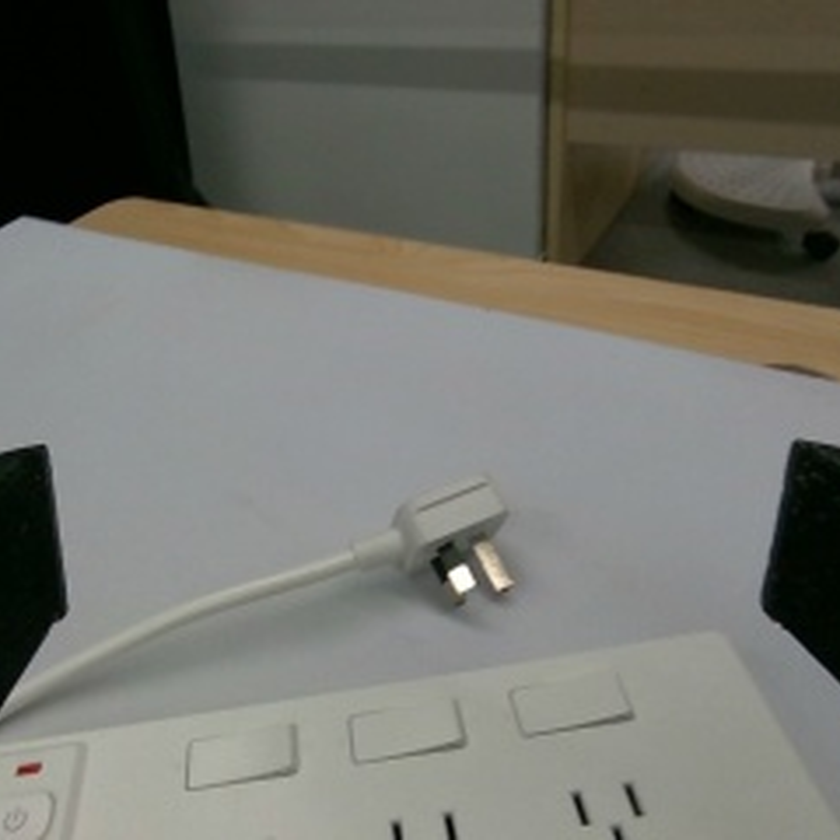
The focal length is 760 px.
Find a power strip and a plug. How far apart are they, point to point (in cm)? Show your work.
Power strip: at (610, 743), depth ≈ 18.9 cm
Plug: at (446, 519), depth ≈ 24.7 cm
Difference across the image ≈ 5.9 cm
Depth difference = 24.7 − 18.9 = 5.8 cm
Straight-line distance = √(difference across the image² + depth difference²) = √(5.9² + 5.8²) = 8.3 cm
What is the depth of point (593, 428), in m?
0.320
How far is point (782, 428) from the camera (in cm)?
30.5
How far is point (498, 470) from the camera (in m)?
0.307
